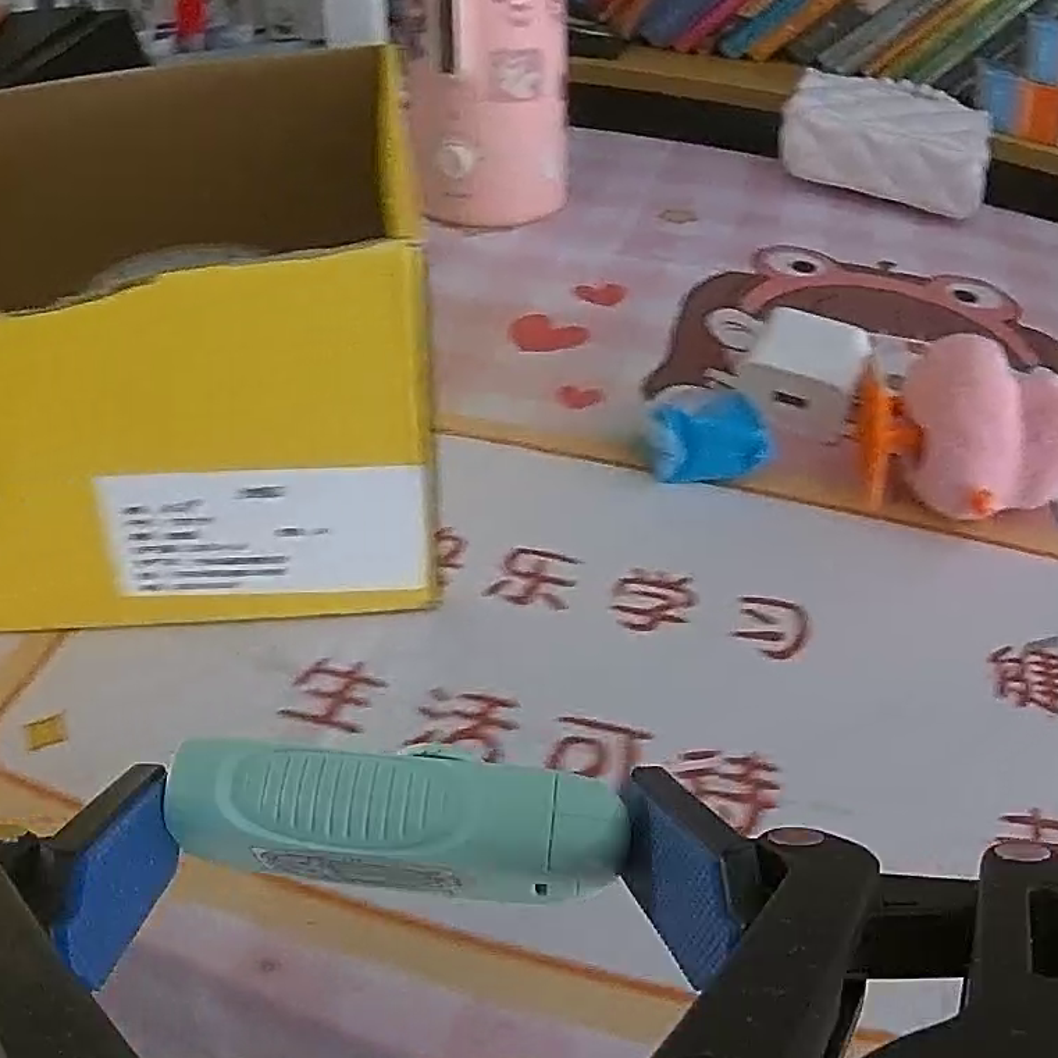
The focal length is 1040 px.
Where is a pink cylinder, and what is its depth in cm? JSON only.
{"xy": [480, 21], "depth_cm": 44.3}
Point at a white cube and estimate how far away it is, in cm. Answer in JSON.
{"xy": [804, 366], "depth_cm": 35.6}
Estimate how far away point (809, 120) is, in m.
0.517
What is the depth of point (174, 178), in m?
0.418
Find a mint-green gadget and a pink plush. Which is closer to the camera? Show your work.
Mint-green gadget: at (433, 818), depth: about 12.0 cm
Pink plush: at (1004, 441), depth: about 29.2 cm
Compare the depths: 12.0 < 29.2
Answer: mint-green gadget
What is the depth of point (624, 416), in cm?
37.7
